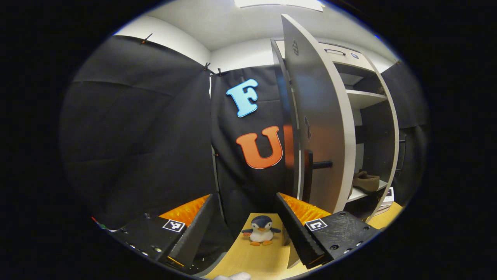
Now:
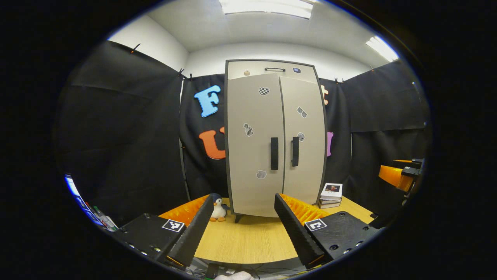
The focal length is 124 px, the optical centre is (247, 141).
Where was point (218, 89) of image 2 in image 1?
[255, 83]
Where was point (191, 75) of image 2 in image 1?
[219, 70]
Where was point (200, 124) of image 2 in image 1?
[236, 126]
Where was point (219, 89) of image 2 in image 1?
[256, 83]
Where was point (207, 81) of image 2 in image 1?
[240, 75]
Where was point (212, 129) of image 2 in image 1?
[253, 132]
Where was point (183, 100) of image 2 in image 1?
[212, 98]
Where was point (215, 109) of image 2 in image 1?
[254, 106]
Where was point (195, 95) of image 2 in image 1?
[228, 92]
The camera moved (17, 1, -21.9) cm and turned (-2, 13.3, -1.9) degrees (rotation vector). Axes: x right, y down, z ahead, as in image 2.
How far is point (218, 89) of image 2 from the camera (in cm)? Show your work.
Same point in image 1: (255, 83)
Lens distortion: too large to triangulate
Depth ≈ 120.0 cm
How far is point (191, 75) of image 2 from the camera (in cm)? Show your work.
Same point in image 1: (219, 70)
Lens distortion: too large to triangulate
Depth ≈ 114.9 cm
